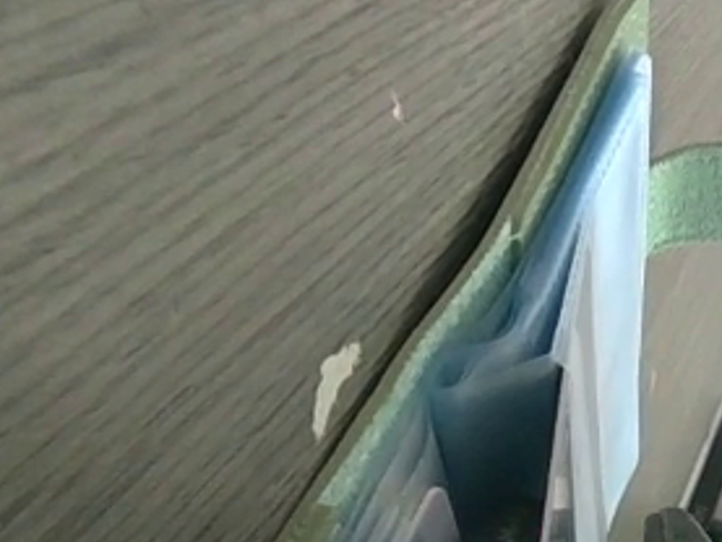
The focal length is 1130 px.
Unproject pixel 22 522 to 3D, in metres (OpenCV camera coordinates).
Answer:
(-0.021, 0.016, 0.075)

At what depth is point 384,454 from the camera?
0.117 metres

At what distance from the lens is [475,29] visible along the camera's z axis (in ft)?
0.416

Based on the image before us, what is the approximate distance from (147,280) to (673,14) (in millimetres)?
159

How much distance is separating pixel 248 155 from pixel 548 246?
0.197ft

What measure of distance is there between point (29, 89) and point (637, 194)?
0.121 meters

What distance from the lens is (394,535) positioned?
0.121 metres

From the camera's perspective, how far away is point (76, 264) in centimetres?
7.5

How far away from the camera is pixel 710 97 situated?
0.270 meters

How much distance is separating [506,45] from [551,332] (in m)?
0.035

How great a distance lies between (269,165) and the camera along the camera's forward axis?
0.093 m

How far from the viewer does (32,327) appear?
0.238 feet

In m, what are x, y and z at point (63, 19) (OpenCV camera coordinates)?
(-0.016, -0.014, 0.070)

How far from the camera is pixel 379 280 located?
0.383ft

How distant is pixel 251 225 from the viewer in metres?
0.092

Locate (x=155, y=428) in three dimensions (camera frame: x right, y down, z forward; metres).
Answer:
(-0.014, 0.012, 0.086)

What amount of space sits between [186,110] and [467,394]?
56mm
